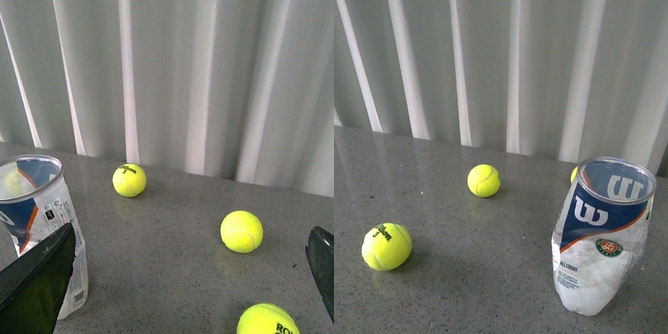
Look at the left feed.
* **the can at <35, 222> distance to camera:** 10.2in
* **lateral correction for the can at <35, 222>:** left
